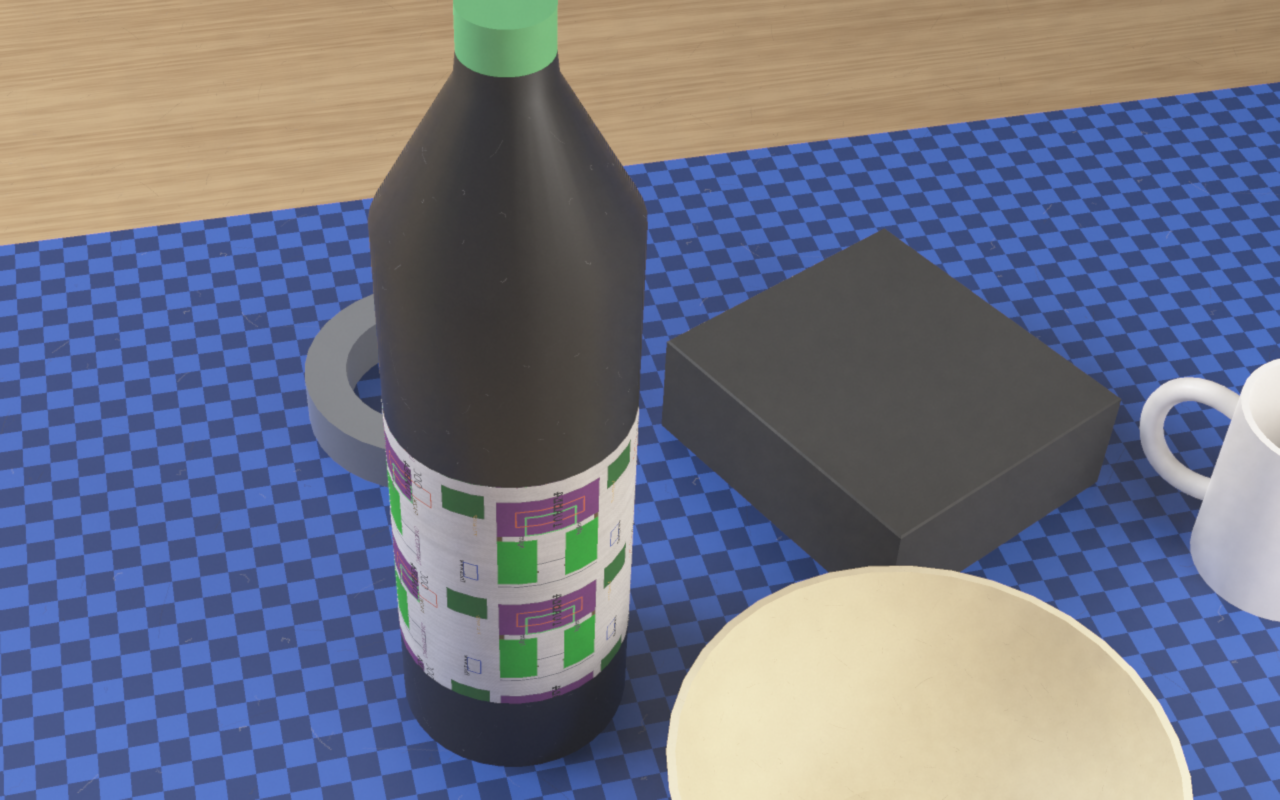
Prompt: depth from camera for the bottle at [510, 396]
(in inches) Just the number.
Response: 23.2

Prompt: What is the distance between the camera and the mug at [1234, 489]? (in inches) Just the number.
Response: 30.4

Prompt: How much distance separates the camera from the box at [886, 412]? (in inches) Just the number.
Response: 31.4

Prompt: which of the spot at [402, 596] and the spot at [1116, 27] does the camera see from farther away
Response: spot at [1116, 27]

